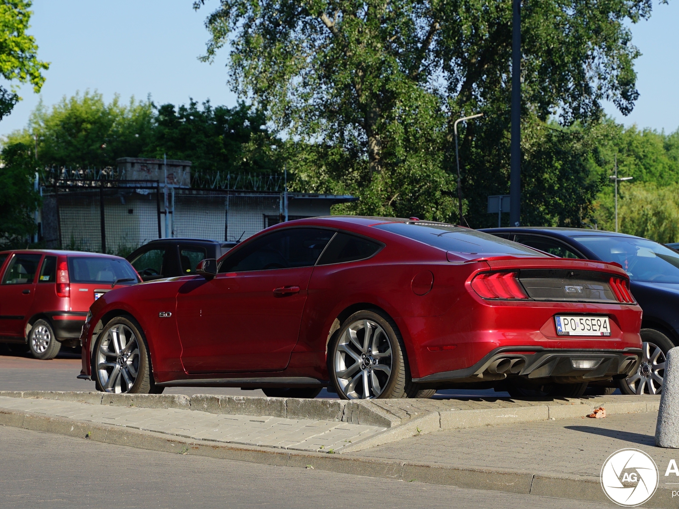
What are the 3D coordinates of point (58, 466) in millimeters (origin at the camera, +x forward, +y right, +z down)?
(6350, -1773, 1338)

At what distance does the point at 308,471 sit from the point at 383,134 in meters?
28.6

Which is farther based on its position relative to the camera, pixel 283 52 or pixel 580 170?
pixel 580 170

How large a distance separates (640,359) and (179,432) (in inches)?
138

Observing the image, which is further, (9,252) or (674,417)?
(9,252)

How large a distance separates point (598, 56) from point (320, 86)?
1030cm

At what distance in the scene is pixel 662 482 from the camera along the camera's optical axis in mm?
5302

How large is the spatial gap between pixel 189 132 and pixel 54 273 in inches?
1851

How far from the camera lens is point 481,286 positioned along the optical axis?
6.87 meters

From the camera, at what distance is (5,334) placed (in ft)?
56.5

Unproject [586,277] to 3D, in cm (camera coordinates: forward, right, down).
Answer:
(742, 184, 17)

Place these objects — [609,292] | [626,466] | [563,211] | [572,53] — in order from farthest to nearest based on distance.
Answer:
[563,211], [572,53], [609,292], [626,466]

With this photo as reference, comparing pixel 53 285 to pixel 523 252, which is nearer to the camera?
pixel 523 252

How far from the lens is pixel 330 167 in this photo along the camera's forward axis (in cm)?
3633

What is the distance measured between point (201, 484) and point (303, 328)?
84.4 inches

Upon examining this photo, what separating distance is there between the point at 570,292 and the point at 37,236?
109 ft

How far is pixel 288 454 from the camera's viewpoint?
6.37 m

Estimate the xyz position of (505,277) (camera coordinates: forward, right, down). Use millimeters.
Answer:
(6995, 1163, 160)

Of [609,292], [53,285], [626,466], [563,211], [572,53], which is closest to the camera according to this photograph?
[626,466]

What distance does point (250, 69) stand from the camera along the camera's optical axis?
35330mm

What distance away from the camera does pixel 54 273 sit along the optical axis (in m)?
16.8

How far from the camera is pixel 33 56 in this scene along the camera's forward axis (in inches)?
1212

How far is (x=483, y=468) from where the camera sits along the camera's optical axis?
5655mm
